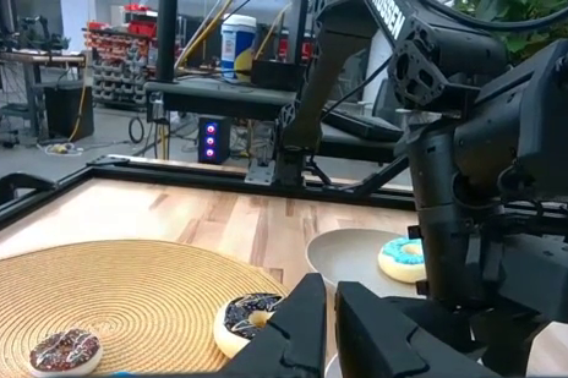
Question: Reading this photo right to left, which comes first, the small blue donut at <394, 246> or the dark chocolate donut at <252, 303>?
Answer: the small blue donut

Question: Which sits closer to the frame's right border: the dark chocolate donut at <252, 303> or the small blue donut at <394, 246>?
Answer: the small blue donut

